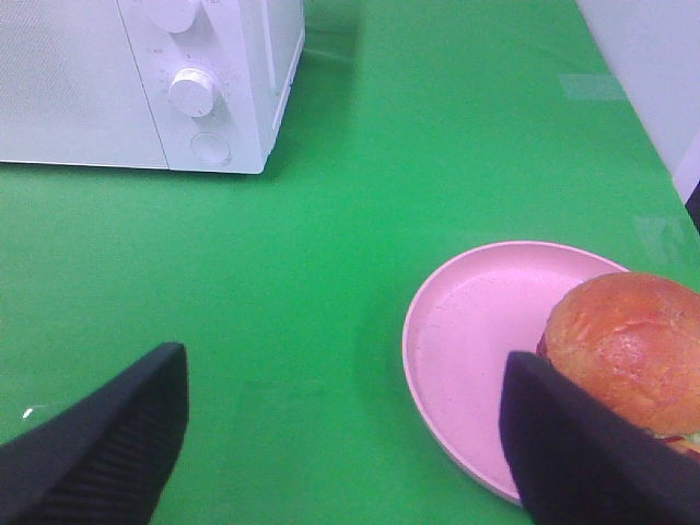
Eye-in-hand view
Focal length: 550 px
Moving straight along its axis, the tool tip reaches the level of the pink plate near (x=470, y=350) after 25 centimetres.
Compared with the fingertips, the burger sits off to the side by 15 centimetres to the right.
The gripper's remaining advance to be level with the burger is 15 centimetres.
Relative to the end effector, the pink plate falls on the right.
